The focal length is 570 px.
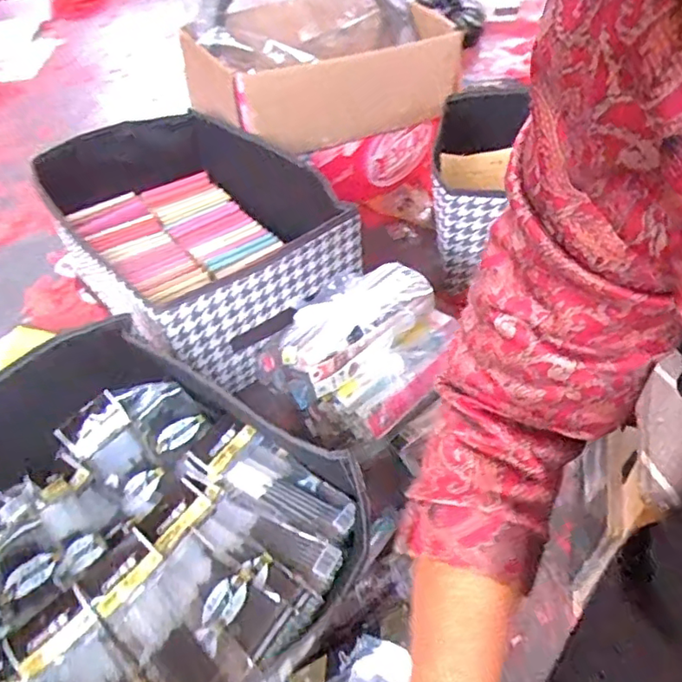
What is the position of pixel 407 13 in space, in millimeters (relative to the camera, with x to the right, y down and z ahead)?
(121, -596, 1043)

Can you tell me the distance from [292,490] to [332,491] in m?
0.040

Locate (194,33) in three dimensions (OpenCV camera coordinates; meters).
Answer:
(-0.244, -0.512, 0.949)

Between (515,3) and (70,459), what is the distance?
183.1 centimetres

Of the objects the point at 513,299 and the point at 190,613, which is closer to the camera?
the point at 513,299

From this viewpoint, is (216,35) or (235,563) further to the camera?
(216,35)

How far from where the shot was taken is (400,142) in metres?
0.996

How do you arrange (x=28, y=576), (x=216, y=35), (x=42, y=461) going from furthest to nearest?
(x=216, y=35) → (x=42, y=461) → (x=28, y=576)

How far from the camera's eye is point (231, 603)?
481 mm

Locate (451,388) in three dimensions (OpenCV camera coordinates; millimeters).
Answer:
(58, 25, 296)

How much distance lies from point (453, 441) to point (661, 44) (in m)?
0.198

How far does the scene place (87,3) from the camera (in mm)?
1873

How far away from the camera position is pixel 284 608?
0.477 metres

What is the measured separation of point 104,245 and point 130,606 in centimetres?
53.2

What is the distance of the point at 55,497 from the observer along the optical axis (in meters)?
0.565

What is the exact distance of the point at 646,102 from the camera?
127 millimetres

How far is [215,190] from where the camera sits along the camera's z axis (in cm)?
92.7

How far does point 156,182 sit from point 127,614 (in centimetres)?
66.3

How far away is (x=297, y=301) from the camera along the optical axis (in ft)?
2.267

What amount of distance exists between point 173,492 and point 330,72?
629 millimetres

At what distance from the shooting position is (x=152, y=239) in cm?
84.6

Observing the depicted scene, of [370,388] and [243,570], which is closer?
[243,570]

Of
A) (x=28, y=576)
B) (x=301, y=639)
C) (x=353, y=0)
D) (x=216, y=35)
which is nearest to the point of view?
(x=301, y=639)
